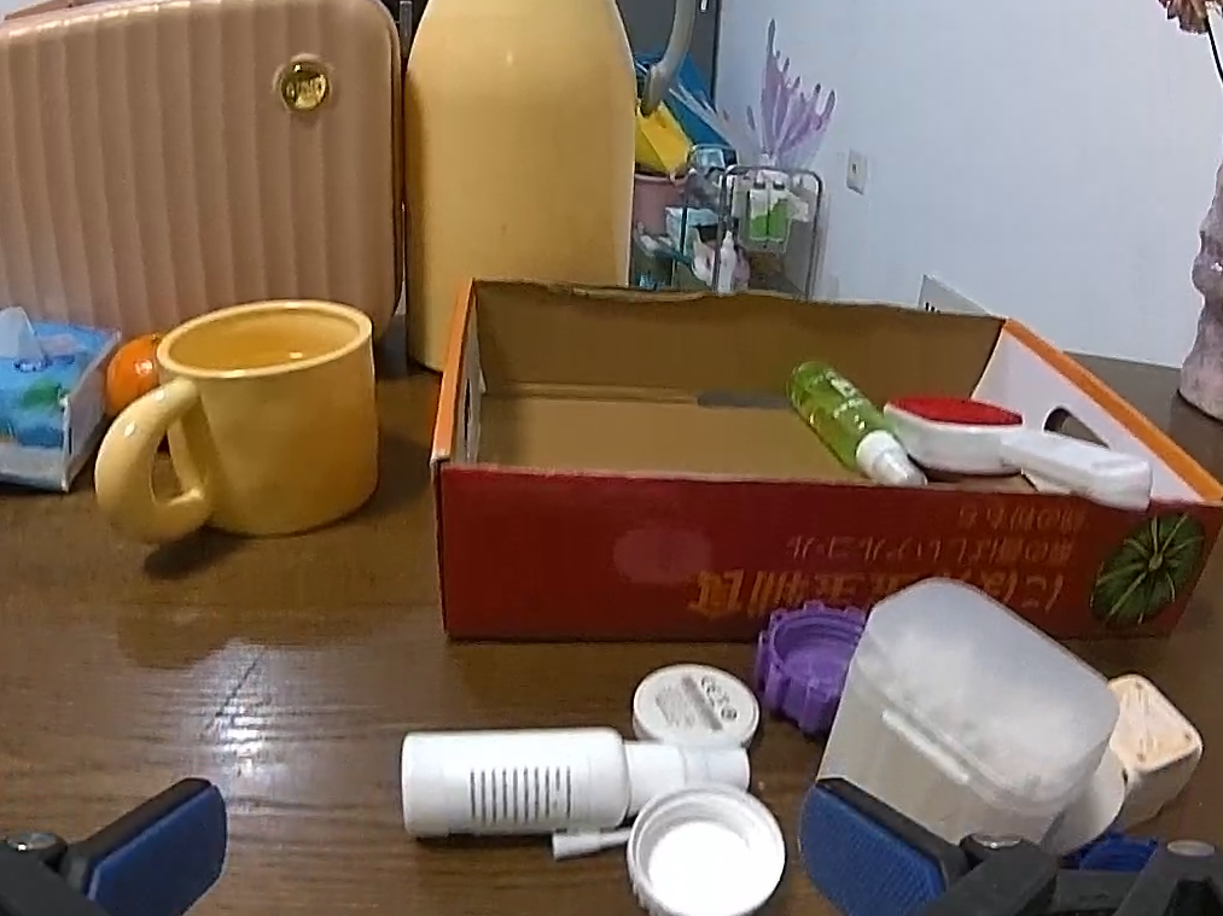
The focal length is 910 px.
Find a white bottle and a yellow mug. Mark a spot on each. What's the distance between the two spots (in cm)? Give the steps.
White bottle: pixel (482, 781), depth ≈ 23.1 cm
Yellow mug: pixel (267, 400), depth ≈ 34.0 cm
Offset across the image ≈ 15.0 cm
Depth offset = 34.0 - 23.1 = 10.9 cm
Straight-line distance = √(offset across the image² + depth offset²) = √(15.0² + 10.9²) = 18.5 cm
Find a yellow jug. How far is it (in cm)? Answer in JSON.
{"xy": [522, 100], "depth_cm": 44.0}
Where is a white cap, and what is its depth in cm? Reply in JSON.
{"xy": [703, 852], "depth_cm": 22.4}
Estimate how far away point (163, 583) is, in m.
0.344
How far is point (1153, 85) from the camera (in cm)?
80.4
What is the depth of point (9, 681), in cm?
29.1
